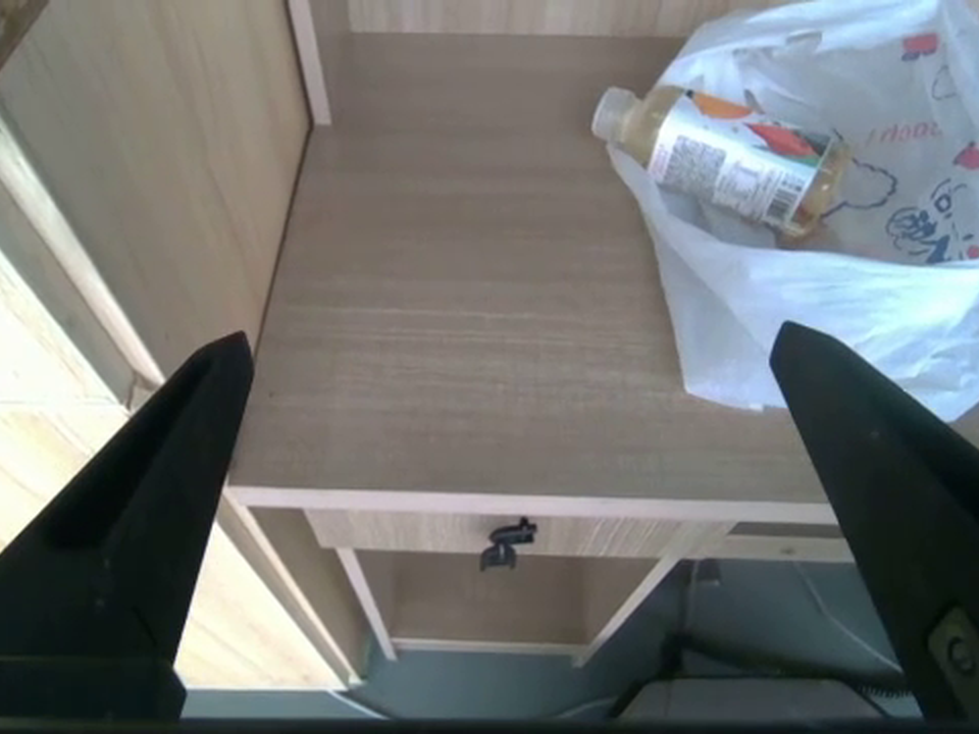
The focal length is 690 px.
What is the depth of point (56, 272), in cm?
23.3
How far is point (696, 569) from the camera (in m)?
1.043
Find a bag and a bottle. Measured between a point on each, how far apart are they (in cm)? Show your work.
Bag: at (888, 72), depth ≈ 46.5 cm
Bottle: at (761, 166), depth ≈ 44.5 cm
Offset in the image plane ≈ 12.1 cm
Depth offset = 46.5 - 44.5 = 2.0 cm
Distance = sqrt(offset in the image plane^2 + depth offset^2) = sqrt(12.1^2 + 2.0^2) = 12.3 cm
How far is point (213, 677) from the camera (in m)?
0.827
